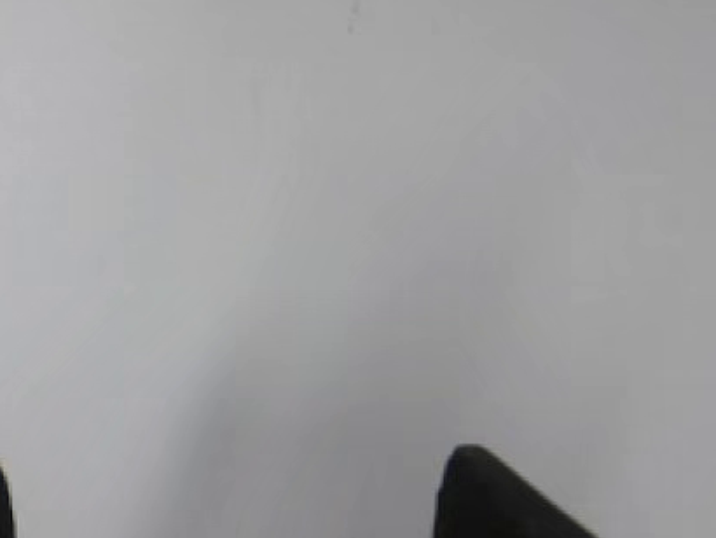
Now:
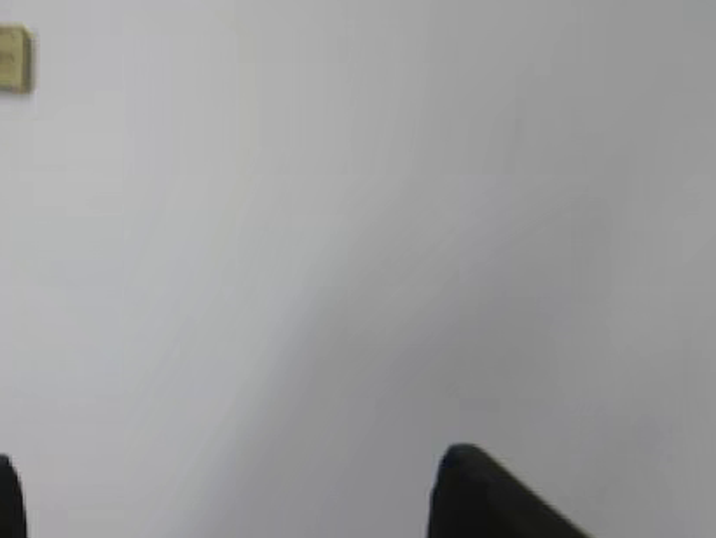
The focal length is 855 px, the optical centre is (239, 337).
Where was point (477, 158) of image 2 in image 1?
[327, 44]
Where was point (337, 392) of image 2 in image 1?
[210, 322]
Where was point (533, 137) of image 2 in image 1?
[383, 15]
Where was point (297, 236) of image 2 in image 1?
[140, 150]
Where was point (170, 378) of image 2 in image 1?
[14, 329]
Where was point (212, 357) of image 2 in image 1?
[60, 299]
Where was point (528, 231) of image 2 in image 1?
[392, 119]
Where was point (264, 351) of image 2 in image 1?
[120, 286]
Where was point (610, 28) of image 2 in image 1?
out of view
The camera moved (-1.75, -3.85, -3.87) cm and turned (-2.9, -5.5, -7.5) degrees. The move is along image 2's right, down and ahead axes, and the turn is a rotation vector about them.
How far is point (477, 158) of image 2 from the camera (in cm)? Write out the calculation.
In image 1: (327, 44)
Lens distortion: small
Corrected for the turn = (327, 44) rotated by (2.9, 5.5, 7.5) degrees = (455, 9)
Disparity in y = 9 - 158 = -149 px
Pixels from centre = 9 - 337 = -328 px
Depth = (focal length × move down - pixels from centre × move ahead) / disparity = (855 × (-3.85) - (-328) × (-3.87)) / (-149) = (-3291.75 - 1269.36) / (-149) = -4561.11 / (-149) = 30.6 cm
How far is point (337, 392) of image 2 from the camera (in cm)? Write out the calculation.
In image 1: (210, 322)
Lens distortion: small
Corrected for the turn = (210, 322) rotated by (2.9, 5.5, 7.5) degrees = (297, 280)
Disparity in y = 280 - 392 = -112 px
Pixels from centre = 280 - 337 = -57 px
Depth = (focal length × move down - pixels from centre × move ahead) / disparity = (855 × (-3.85) - (-57) × (-3.87)) / (-112) = (-3291.75 - 220.59) / (-112) = -3512.34 / (-112) = 31.4 cm
